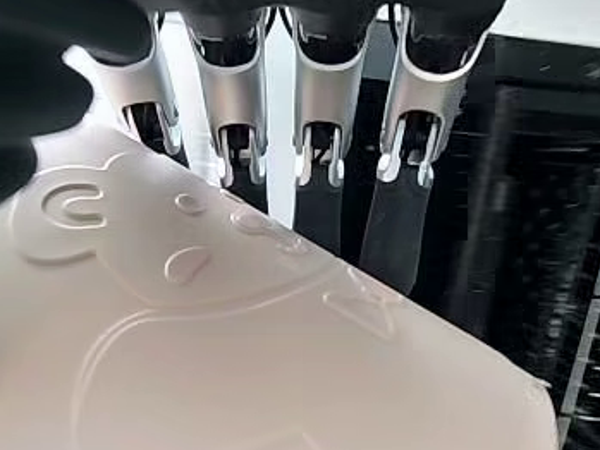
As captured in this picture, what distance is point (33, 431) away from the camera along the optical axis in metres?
0.069

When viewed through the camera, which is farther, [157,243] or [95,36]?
[157,243]

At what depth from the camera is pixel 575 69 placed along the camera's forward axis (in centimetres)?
27.4

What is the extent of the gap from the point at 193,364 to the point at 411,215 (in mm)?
81

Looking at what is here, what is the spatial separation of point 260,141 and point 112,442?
9.5 centimetres

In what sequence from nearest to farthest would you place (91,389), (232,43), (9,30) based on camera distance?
(9,30)
(91,389)
(232,43)

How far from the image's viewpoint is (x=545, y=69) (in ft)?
0.887

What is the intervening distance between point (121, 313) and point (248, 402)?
2.4 cm

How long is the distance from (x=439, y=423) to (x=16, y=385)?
62 mm

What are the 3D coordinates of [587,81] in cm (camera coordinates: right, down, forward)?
(14.3, -7.1, 27.7)

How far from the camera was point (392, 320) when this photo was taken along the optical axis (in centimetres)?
9.5

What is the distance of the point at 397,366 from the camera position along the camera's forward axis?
0.286 feet

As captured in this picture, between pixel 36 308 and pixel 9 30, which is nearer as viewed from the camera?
pixel 9 30

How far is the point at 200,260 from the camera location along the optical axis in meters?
0.091

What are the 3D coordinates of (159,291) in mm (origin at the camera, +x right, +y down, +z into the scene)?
(-23, 11, 85)

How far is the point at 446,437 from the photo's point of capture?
8.1 cm

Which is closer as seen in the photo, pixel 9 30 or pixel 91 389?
pixel 9 30

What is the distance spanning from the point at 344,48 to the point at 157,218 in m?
0.059

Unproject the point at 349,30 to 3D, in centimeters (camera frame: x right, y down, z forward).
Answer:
(1.0, -4.0, 11.3)

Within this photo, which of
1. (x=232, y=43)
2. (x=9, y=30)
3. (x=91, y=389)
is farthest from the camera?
(x=232, y=43)

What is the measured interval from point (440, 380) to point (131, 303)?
0.169 ft

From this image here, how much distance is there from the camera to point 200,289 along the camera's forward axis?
87mm

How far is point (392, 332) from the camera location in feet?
0.303
